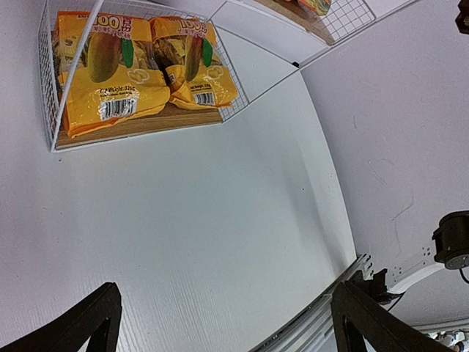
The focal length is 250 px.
Gripper-to-yellow bag at x=201, y=82 alignment offset, please. In meters, please. -> That's 0.040 meters left and 0.055 meters up.
After going 0.1 meters forward, am I still short of the yellow bag at x=201, y=82? -> yes
